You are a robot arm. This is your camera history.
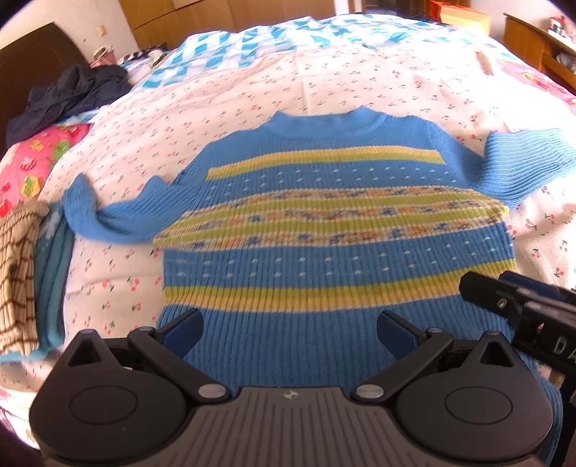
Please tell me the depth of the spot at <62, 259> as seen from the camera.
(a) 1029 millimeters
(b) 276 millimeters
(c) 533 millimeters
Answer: b
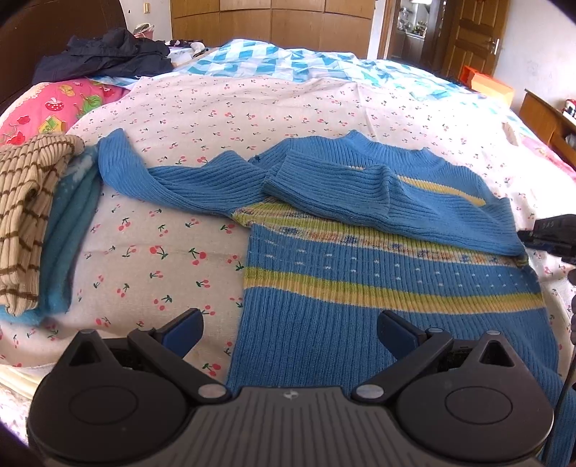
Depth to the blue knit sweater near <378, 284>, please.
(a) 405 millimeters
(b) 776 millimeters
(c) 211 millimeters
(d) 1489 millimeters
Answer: c
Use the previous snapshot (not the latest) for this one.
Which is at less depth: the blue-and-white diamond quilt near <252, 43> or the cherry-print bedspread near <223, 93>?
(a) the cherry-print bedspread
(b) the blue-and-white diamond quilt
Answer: a
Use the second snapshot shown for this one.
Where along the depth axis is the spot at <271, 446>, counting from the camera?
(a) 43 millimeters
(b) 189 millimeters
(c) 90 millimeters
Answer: a
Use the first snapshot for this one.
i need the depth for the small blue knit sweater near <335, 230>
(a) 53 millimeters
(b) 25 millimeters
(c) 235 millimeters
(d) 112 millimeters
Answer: c
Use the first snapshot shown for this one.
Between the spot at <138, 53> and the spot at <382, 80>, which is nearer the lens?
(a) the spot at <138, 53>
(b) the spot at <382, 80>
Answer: b
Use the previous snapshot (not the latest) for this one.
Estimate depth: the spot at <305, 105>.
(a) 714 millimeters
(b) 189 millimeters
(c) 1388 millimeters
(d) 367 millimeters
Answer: d
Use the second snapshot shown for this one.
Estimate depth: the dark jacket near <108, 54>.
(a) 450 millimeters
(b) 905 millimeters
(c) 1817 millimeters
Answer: a
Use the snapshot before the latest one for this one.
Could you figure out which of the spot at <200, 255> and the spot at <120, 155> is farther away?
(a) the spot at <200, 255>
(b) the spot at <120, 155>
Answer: b
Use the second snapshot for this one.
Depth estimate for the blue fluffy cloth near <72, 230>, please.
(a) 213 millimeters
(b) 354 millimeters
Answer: a
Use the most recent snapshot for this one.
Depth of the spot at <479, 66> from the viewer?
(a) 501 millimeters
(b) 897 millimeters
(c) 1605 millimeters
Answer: c
